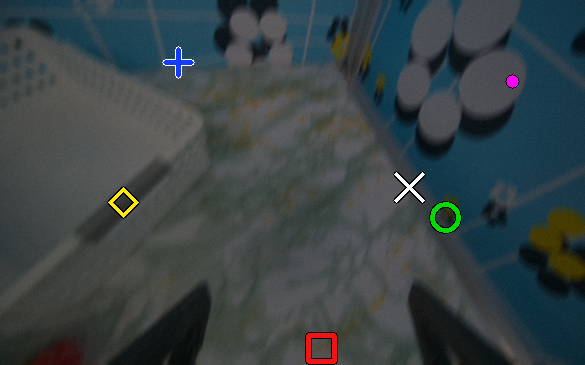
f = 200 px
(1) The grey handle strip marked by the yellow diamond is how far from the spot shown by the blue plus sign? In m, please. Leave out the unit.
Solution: 0.355
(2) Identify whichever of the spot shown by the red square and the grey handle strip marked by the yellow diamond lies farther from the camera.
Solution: spot shown by the red square
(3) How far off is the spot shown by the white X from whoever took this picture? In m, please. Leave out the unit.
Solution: 0.367
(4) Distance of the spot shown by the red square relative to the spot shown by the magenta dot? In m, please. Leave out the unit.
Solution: 0.375
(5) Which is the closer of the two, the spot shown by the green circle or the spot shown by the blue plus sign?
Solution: spot shown by the green circle
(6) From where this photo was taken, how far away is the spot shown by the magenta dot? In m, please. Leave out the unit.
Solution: 0.257
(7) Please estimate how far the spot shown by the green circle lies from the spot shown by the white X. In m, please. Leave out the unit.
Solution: 0.074
